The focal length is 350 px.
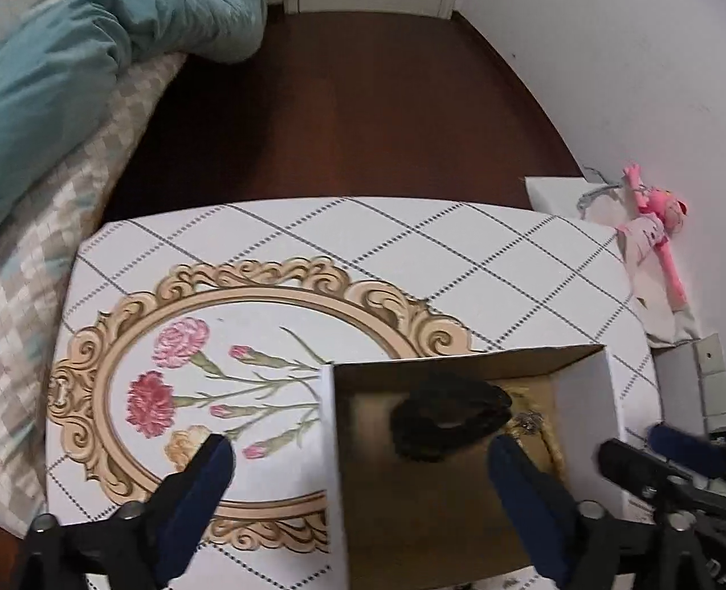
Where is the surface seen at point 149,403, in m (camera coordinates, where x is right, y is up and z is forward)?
(-0.155, -0.074, 0.210)

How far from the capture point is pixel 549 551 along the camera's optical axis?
0.193 ft

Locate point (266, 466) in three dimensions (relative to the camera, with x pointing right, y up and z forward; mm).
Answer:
(-63, -110, 201)

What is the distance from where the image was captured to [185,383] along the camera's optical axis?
0.22 meters

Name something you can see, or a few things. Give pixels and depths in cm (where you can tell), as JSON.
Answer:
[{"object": "teal duvet", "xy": [14, 122]}, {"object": "table", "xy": [412, 253], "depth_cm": 27.6}, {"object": "black wristband", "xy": [449, 417]}, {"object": "gold beaded bracelet", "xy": [535, 425]}, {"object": "open cardboard box", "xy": [591, 408], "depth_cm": 18.7}]

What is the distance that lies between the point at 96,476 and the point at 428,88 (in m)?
1.38

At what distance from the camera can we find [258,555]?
0.17 metres

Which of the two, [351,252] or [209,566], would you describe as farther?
[351,252]

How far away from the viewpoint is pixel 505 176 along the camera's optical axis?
959 mm

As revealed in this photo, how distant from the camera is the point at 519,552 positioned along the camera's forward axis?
0.476ft

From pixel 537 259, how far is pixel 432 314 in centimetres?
12.0

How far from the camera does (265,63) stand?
1.15 m

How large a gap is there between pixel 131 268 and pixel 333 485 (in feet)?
0.81

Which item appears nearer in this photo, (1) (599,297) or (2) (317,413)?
(2) (317,413)

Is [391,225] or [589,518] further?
[391,225]

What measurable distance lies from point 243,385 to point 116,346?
0.12 m

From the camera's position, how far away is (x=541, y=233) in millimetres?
300

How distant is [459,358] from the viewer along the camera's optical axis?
0.17 m
